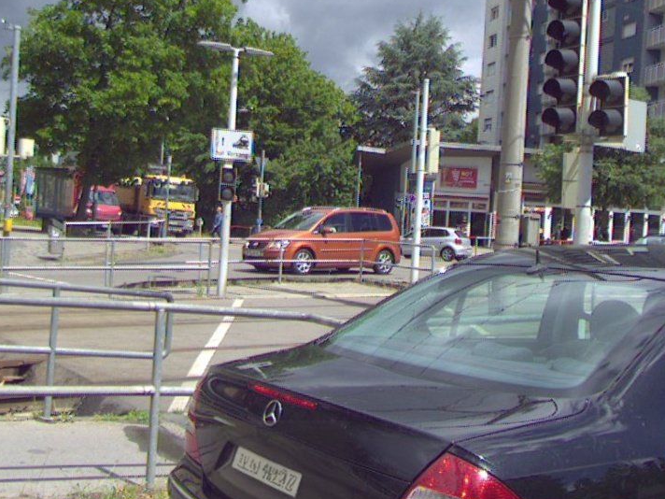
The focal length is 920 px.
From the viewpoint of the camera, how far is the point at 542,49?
9085 millimetres

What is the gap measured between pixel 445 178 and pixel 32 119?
35.4 metres

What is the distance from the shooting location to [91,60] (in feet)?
103

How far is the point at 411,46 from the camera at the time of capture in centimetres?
8079

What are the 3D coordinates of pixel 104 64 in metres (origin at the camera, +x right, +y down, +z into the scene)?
(-7.89, -6.13, 30.76)

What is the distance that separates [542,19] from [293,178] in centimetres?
5255

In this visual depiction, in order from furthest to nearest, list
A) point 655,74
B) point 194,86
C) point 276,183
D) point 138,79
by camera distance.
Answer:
point 655,74 → point 276,183 → point 194,86 → point 138,79

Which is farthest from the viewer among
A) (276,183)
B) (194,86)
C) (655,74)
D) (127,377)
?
(655,74)

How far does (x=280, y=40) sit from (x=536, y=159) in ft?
68.7

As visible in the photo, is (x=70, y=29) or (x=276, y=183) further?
(x=276, y=183)

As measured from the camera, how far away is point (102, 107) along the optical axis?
29.7 metres

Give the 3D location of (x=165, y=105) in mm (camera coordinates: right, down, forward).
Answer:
(-5745, -4743, 30898)

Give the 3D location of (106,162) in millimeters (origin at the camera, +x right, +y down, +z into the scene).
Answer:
(-8268, -3060, 32673)

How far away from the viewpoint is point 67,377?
318 inches

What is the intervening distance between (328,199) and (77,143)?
2841cm

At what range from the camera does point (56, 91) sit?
32.8m

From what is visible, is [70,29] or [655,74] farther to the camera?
[655,74]

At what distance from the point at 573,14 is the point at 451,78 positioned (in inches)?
2861

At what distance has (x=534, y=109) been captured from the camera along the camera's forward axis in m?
9.02

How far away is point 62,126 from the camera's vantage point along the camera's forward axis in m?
29.9

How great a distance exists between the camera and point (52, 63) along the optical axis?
96.1 feet

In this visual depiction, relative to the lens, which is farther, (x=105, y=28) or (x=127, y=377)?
(x=105, y=28)

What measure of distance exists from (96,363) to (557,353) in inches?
198
